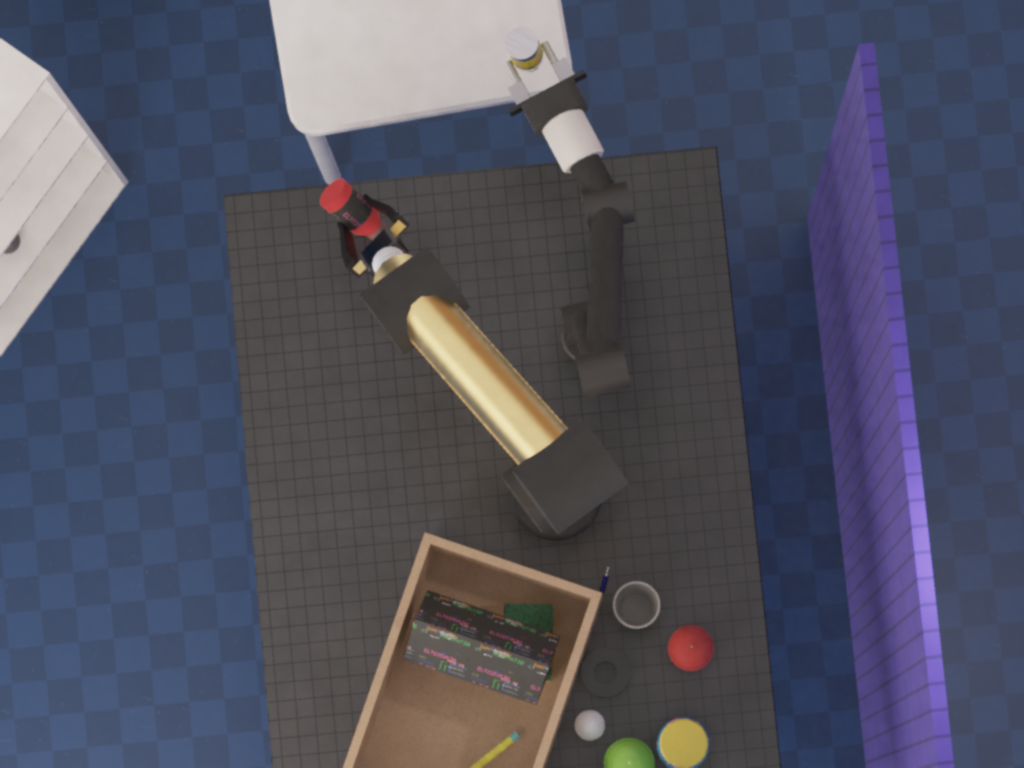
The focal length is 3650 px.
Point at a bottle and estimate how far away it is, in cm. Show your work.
Position in the image: (351, 209)
Endpoints: (327, 188), (379, 232)
Size in the image = sqrt((379 - 327)^2 + (232 - 188)^2) = 68 px
Physical size: about 9.6 cm
Depth = focal length * physical size / size in the image = 3650 * 9.6 / 68 = 515.3 cm
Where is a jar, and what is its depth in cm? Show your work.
Position in the image: (683, 743)
Endpoints: (657, 742), (709, 742)
Size in the image = 709 - 657 = 52 px
Physical size: about 7.1 cm
Depth = focal length * physical size / size in the image = 3650 * 7.1 / 52 = 498.4 cm
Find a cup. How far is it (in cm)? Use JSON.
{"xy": [636, 604], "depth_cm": 516.0}
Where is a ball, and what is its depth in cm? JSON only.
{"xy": [589, 725], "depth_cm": 510.1}
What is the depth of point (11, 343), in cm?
600.5
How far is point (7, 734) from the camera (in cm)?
592.2
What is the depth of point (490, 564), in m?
5.059
